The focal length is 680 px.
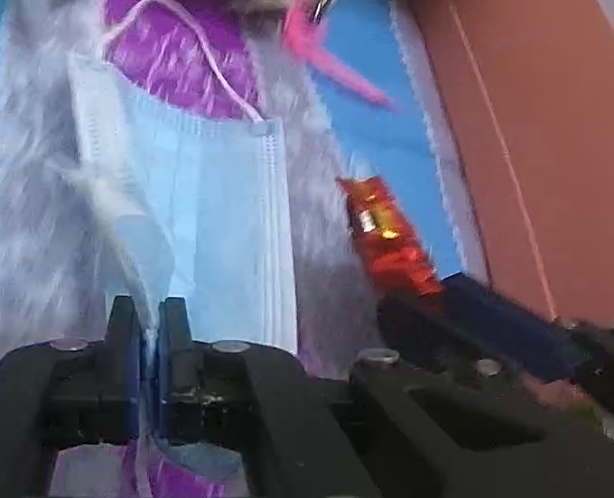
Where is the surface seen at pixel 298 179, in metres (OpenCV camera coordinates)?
(-0.004, -0.029, 0.284)

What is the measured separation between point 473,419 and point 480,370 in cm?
9.6

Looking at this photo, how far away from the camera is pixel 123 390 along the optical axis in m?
0.098

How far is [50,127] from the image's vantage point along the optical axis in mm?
226

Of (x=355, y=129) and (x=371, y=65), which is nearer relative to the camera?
(x=355, y=129)

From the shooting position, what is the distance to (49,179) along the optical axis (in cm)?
21.9

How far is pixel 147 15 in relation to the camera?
0.279 meters

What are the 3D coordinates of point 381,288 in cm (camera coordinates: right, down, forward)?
(2.5, 1.3, 22.3)

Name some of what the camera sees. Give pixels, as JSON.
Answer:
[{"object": "blue mask", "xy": [197, 204]}]

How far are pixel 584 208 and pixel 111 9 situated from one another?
0.240 meters

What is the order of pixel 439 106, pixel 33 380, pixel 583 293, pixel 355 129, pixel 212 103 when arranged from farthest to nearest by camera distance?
pixel 439 106 → pixel 355 129 → pixel 583 293 → pixel 212 103 → pixel 33 380

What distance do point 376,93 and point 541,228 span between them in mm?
114

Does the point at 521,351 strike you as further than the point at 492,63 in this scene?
No

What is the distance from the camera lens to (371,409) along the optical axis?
9.5 centimetres

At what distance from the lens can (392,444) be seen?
0.087m

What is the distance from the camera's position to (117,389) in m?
0.098

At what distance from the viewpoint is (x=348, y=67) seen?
360mm

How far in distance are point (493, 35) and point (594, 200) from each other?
0.410ft
